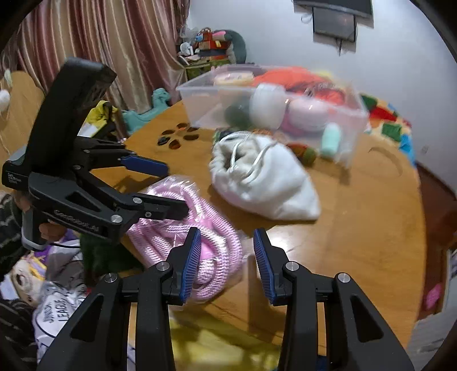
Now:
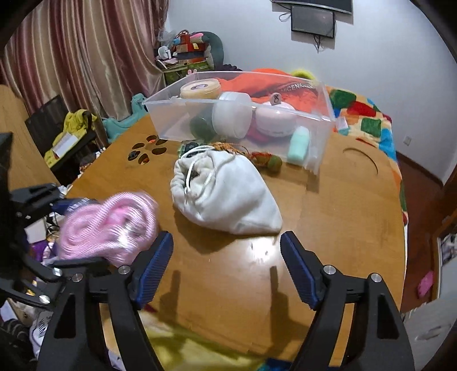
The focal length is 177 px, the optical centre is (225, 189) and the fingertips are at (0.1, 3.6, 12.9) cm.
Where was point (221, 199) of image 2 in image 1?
[268, 180]
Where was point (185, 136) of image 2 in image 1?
[219, 124]
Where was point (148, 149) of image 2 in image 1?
[180, 136]
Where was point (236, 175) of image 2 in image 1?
[281, 159]
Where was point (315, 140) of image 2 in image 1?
[347, 136]
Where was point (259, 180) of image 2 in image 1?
[300, 166]
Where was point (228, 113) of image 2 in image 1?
[265, 102]
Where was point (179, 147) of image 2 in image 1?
[214, 134]
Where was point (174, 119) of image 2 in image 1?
[207, 107]
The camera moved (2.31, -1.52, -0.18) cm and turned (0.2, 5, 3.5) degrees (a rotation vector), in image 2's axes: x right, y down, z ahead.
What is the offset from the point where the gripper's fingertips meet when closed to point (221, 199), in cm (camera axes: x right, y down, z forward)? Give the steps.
In image 1: (268, 180)
Lens distortion: small
With the camera's turn undone = (268, 180) rotated by (-0.2, -5, -3.5) degrees = (251, 179)
Disparity in x = 251 - 221 = 30 px
Pixels from centre = 251 - 225 = 26 px
Depth = (focal length * move right - pixels from centre * move ahead) / disparity = (177 * 2.31 - 26 * (-0.18)) / 30 = (408.87 - (-4.68)) / 30 = 413.55 / 30 = 13.8 cm
Right of the camera = (x - centre x) * depth / focal length = (221 - 225) * 13.8 / 177 = -0.3 cm
Down from the camera = (y - centre y) * depth / focal length = (199 - 189) * 13.8 / 177 = 0.8 cm
Offset = (right, down, depth) - fingertips = (-0.3, 0.8, 13.8) - (0.1, 3.6, 12.9) = (-0.4, -2.8, 0.9) cm
Between the fingers? no
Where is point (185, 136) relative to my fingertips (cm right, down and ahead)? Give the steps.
In image 1: (219, 124)
Lens distortion: too large to triangulate
Estimated depth ≈ 24.9 cm
Right of the camera ≈ -5.8 cm
Down from the camera ≈ -7.9 cm
Offset = (right, down, depth) - fingertips = (-5.8, -7.9, 24.9) - (0.1, 3.6, 12.9) = (-5.9, -11.5, 12.0) cm
Between the fingers? no
